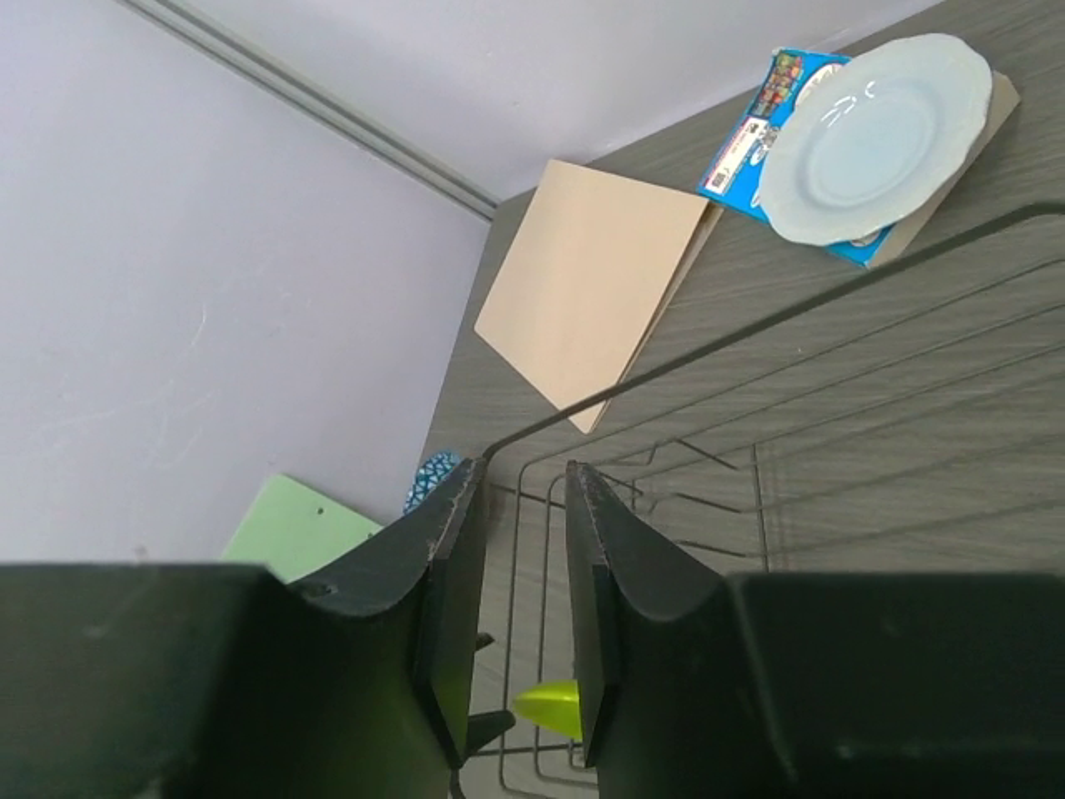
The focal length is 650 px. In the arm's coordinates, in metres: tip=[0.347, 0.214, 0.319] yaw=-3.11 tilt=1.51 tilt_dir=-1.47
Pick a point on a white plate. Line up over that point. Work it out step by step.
White plate: pixel (882, 133)
Going straight down, the gripper lands at: (1012, 670)
Offset right in the image ≈ 0.059 m, after correcting for the viewing angle (in raw pixels, the point is left of the landing spot)
Offset up in the image ≈ 0.319 m
Image right, in the arm's axes = (cos(yaw), sin(yaw)) = (cos(-3.11), sin(-3.11)) = (-1.000, -0.032)
Image up, in the arm's axes = (-sin(yaw), cos(yaw)) = (0.032, -1.000)
Move = offset right * image right + offset up * image up = 0.059 * (-1.000, -0.032) + 0.319 * (0.032, -1.000) = (-0.049, -0.321) m
Target = tip + move = (0.347, 0.214) + (-0.049, -0.321) = (0.298, -0.107) m
Length of the move = sqrt((-0.049)^2 + (-0.321)^2) = 0.325 m
Already lined up (within 0.02 m)? 0.325 >= 0.02, so no
